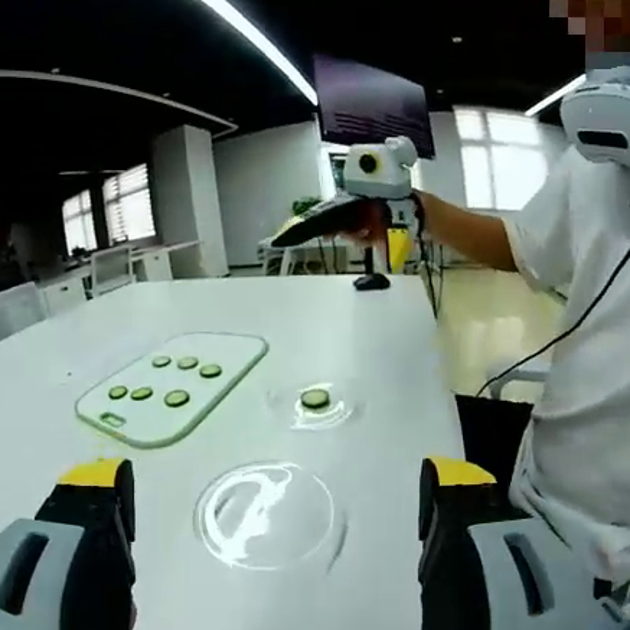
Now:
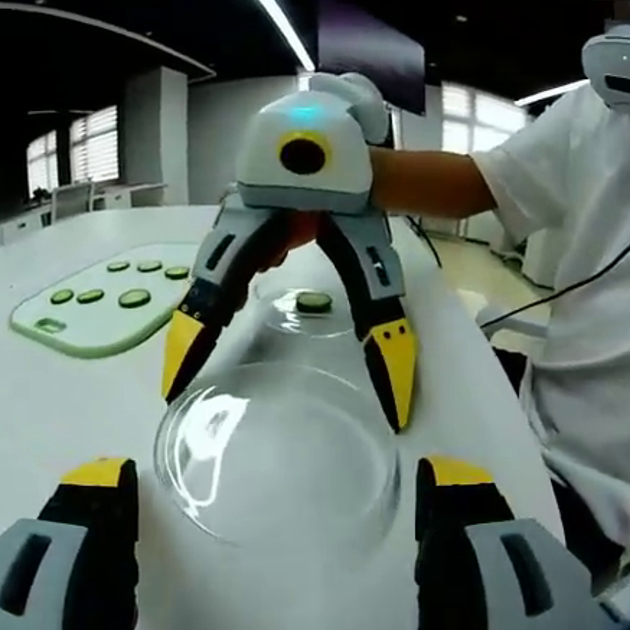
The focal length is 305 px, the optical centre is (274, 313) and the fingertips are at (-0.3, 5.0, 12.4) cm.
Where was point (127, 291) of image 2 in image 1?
[173, 391]
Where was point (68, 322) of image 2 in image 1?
[126, 417]
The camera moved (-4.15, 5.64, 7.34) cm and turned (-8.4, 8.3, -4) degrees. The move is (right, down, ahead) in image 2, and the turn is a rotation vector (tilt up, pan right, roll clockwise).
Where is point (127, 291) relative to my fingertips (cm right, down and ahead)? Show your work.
Match in image 1: (173, 391)
Lens distortion: too large to triangulate
Depth ≈ 27.8 cm
Right of the camera ≈ -14.6 cm
Down from the camera ≈ -2.2 cm
Offset = (right, down, depth) − fingertips = (-14.6, -2.2, 27.8) − (-0.3, 5.0, 12.4) = (-14.3, -7.2, 15.4) cm
Between the fingers? no
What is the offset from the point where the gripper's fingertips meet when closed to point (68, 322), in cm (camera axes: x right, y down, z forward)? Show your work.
Match in image 1: (126, 417)
Lens distortion: too large to triangulate
Depth ≈ 23.2 cm
Right of the camera ≈ -18.8 cm
Down from the camera ≈ 0.8 cm
Offset = (right, down, depth) − fingertips = (-18.8, 0.8, 23.2) − (-0.3, 5.0, 12.4) = (-18.5, -4.2, 10.8) cm
Between the fingers? no
